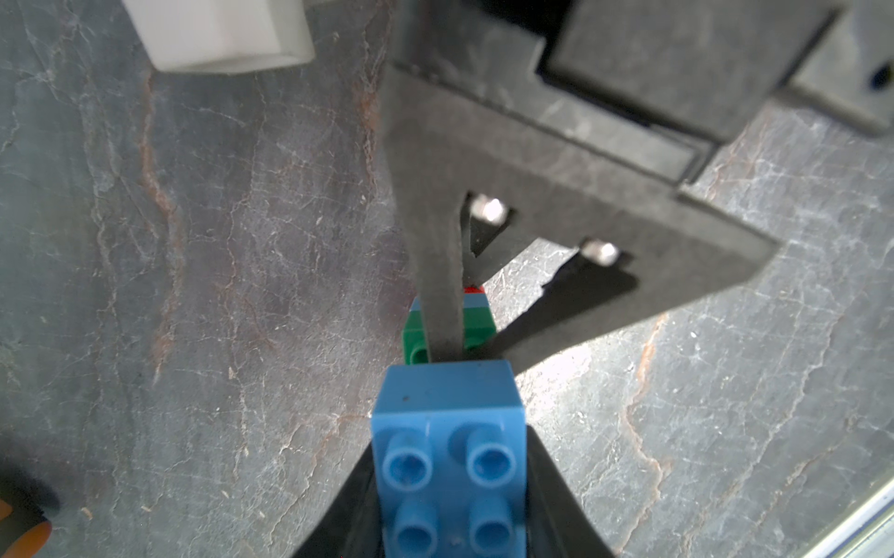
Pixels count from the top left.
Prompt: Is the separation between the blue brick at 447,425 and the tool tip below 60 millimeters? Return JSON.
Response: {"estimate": true}

